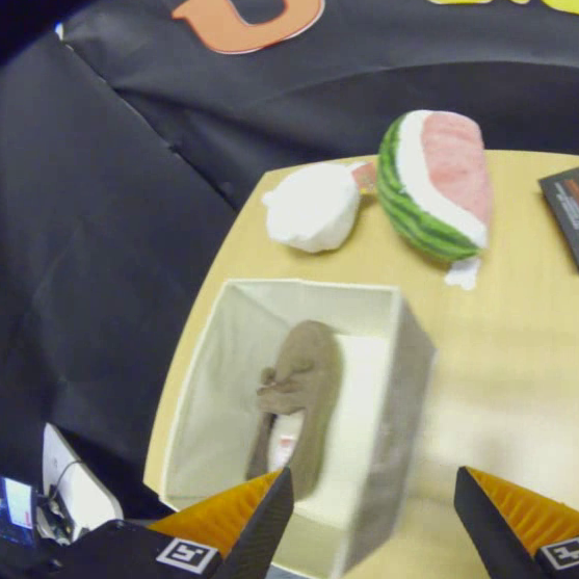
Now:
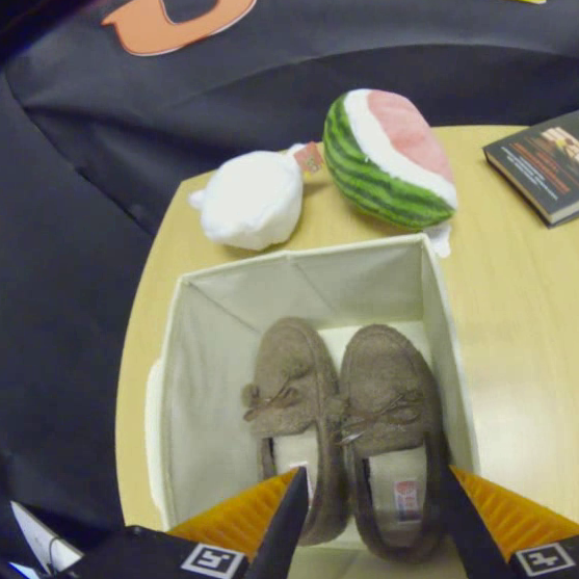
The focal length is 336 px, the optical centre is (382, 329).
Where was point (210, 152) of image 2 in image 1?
[297, 147]
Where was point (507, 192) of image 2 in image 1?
[551, 232]
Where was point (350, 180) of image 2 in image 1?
[389, 206]
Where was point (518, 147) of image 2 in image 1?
[571, 184]
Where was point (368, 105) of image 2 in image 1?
[421, 131]
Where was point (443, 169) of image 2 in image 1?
[476, 207]
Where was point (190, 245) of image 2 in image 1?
[258, 237]
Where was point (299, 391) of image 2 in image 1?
[298, 382]
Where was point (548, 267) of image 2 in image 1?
[564, 318]
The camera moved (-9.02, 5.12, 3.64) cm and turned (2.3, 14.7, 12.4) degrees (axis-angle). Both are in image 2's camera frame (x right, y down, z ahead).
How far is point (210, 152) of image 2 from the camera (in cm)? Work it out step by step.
Match in image 1: (297, 147)
Lens distortion: too large to triangulate
Depth: about 57.2 cm
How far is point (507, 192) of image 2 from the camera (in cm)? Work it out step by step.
Match in image 1: (551, 232)
Lens distortion: too large to triangulate
Depth: about 43.3 cm
